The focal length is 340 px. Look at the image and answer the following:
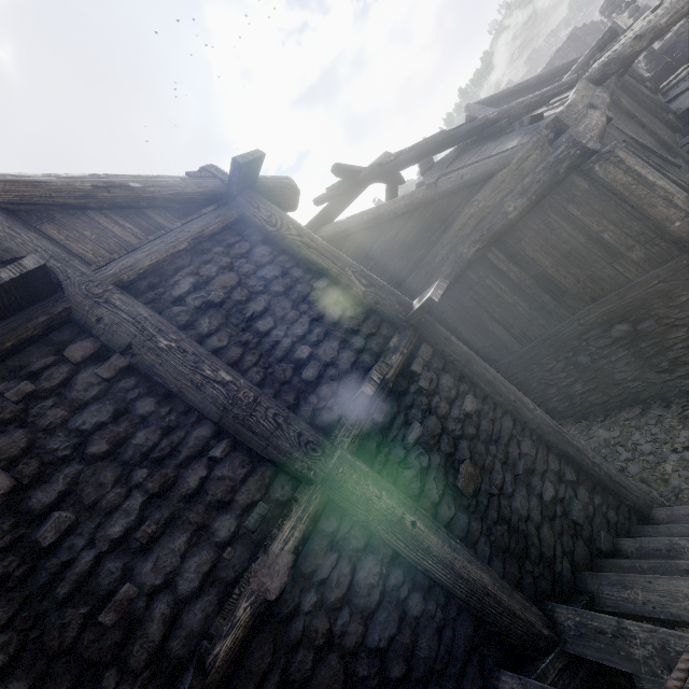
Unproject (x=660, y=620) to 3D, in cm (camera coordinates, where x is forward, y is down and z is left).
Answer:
(313, 251, -287)

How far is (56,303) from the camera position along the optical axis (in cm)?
304

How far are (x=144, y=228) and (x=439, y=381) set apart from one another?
4024mm

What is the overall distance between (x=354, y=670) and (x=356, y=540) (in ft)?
2.86

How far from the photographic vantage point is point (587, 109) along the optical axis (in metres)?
6.59

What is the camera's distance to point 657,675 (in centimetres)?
267

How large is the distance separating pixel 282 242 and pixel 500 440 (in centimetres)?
389

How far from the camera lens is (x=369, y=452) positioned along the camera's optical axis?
11.8 feet

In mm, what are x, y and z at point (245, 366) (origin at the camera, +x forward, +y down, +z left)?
(3557, 228, 1017)

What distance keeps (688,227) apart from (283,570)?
670 cm

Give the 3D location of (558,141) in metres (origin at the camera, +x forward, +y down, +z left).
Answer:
(5.34, -3.15, -3.31)

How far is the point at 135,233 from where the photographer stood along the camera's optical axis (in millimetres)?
3885

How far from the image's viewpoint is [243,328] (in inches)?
148

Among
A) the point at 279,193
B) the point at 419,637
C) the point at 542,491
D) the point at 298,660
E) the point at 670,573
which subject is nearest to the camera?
the point at 298,660

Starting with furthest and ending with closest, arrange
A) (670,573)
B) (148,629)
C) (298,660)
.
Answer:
1. (670,573)
2. (298,660)
3. (148,629)

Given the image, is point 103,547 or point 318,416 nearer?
point 103,547

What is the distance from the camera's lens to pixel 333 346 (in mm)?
4133

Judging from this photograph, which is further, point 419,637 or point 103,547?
point 419,637

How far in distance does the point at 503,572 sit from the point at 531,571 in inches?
16.9

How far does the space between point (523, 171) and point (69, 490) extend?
7.15m

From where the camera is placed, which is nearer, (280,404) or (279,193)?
(280,404)

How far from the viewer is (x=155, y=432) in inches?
116

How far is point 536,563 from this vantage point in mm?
3830
